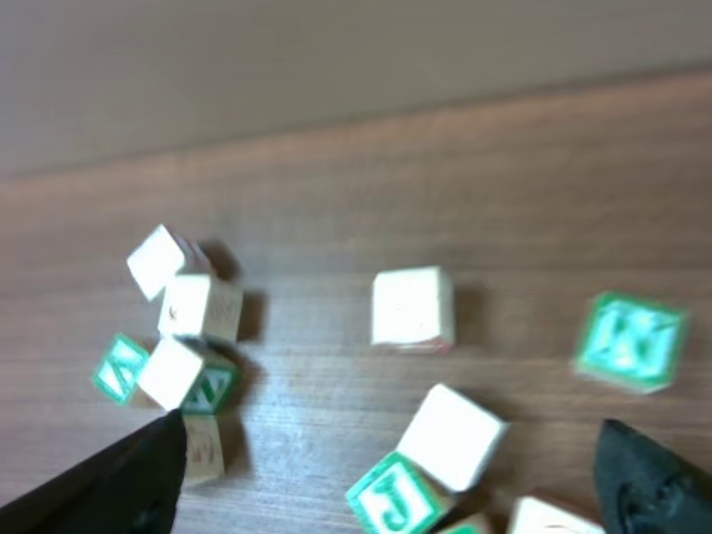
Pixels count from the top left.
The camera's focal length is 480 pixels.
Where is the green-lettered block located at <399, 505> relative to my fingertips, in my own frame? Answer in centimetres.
Right 0.4 cm; down 9.1 cm; forward 5.9 cm.

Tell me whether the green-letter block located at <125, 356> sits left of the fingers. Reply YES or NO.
YES.

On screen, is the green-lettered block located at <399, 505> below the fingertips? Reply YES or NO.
YES.

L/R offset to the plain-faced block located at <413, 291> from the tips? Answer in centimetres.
Right 0.9 cm.

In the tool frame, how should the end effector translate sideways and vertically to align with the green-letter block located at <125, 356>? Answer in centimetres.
Left 14.0 cm; down 7.6 cm.

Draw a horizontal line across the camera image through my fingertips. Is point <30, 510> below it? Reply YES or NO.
YES.

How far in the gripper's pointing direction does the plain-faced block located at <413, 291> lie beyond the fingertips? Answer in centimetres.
11.6 cm.

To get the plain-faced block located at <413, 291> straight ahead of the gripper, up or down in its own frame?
Down.

